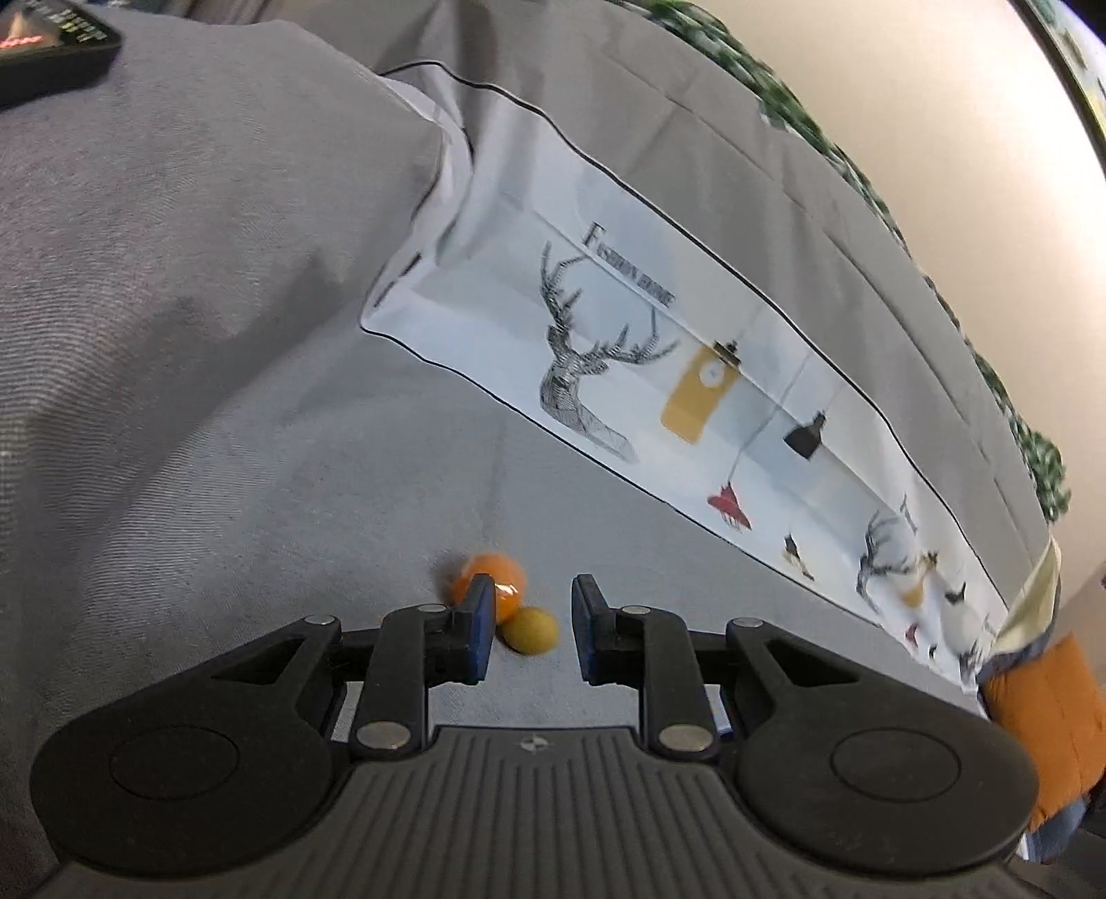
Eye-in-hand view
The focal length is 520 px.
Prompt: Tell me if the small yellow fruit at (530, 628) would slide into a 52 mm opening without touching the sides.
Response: yes

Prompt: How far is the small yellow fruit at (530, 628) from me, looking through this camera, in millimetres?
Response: 259 mm

